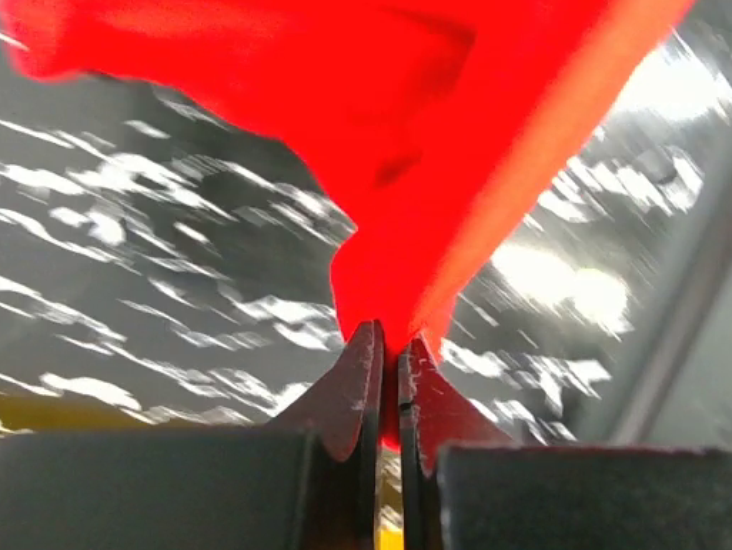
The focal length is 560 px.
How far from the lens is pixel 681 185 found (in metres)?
0.293

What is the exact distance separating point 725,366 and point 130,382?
36.7 cm

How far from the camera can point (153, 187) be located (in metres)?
0.311

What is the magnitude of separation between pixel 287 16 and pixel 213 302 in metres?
0.163

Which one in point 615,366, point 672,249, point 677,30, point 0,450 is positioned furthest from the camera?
point 615,366

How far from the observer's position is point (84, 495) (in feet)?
0.109

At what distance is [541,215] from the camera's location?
0.994 feet

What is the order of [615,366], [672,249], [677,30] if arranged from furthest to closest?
[615,366] → [672,249] → [677,30]

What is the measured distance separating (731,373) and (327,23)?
31.1cm

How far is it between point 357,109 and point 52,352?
238mm

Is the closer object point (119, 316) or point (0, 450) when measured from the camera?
point (0, 450)

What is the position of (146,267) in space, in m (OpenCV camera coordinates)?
(-0.126, -0.004, 0.327)

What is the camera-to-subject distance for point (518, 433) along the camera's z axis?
0.254ft

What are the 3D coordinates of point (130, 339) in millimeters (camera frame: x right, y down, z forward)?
(-141, 39, 343)

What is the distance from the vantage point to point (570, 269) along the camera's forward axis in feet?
1.026

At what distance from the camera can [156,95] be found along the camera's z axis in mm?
294

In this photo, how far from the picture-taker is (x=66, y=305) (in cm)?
33.8

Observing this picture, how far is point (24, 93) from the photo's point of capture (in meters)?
0.298

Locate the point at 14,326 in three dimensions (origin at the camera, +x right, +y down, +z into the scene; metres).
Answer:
(-0.210, 0.031, 0.345)

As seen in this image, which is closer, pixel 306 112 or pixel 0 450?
pixel 0 450

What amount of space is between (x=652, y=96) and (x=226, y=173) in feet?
0.754

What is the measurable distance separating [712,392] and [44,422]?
423 mm
